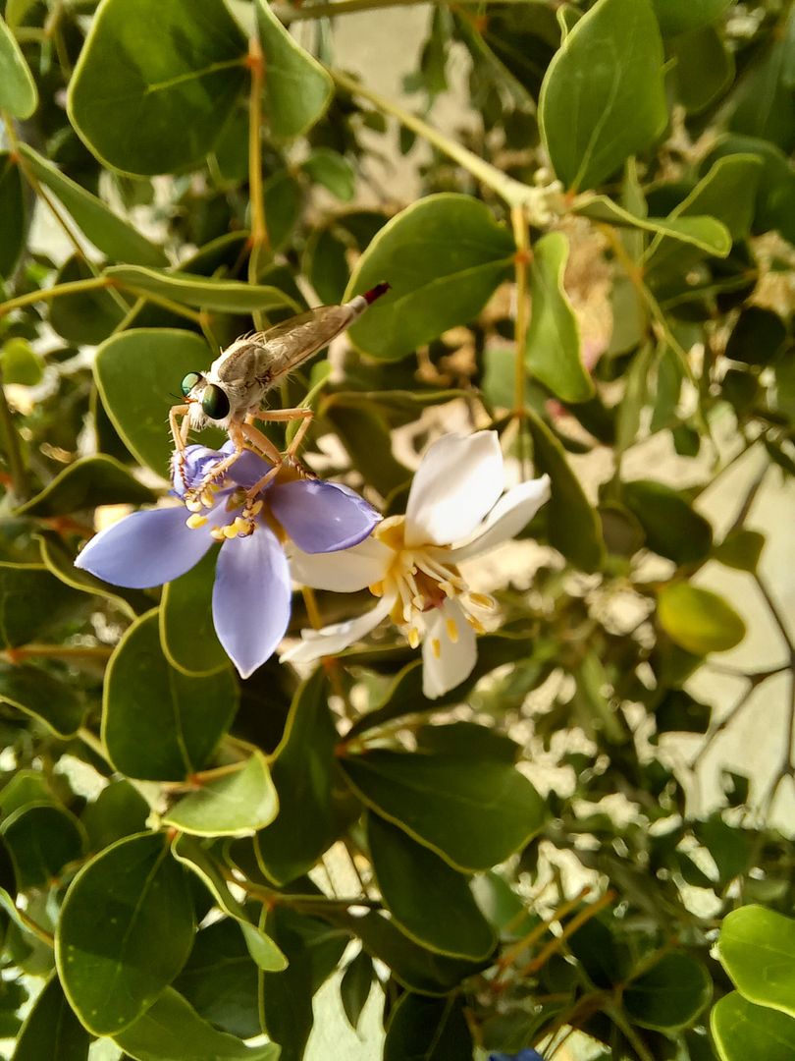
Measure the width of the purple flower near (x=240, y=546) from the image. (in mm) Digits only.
24
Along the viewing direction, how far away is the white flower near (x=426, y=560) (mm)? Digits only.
108
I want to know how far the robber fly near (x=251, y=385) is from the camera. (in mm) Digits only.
92
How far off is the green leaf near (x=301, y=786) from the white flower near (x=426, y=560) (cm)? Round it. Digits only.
3
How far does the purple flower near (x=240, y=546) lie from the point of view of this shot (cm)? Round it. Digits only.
10
